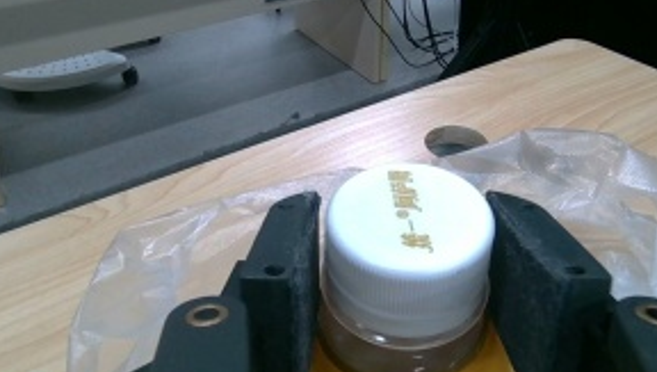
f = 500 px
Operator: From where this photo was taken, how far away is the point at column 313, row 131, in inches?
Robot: 16.1 in.
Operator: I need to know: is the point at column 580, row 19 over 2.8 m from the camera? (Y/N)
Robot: N.
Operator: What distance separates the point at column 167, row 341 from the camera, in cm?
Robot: 6.3 cm.
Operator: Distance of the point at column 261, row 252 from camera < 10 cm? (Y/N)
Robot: Y.
